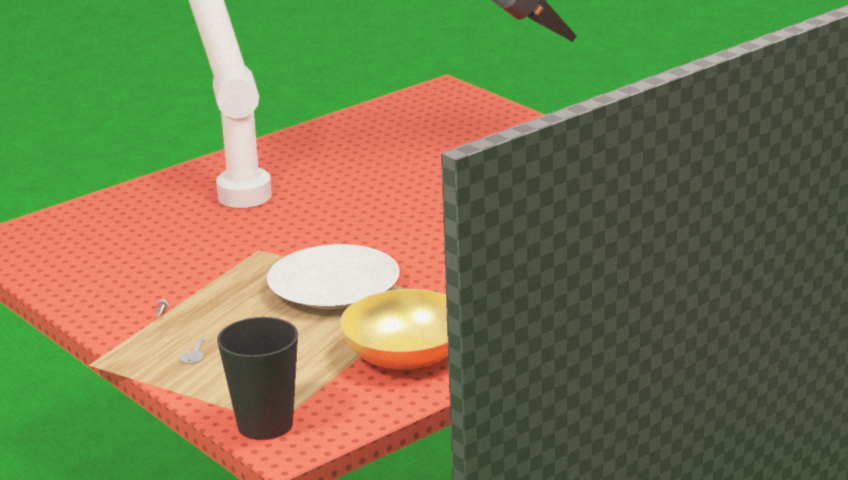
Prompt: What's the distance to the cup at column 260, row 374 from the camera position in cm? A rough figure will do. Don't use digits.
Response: two hundred centimetres

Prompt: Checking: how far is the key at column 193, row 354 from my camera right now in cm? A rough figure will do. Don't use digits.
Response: two hundred twenty-two centimetres

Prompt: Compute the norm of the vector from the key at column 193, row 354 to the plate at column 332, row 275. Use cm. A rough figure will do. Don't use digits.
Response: twenty-five centimetres

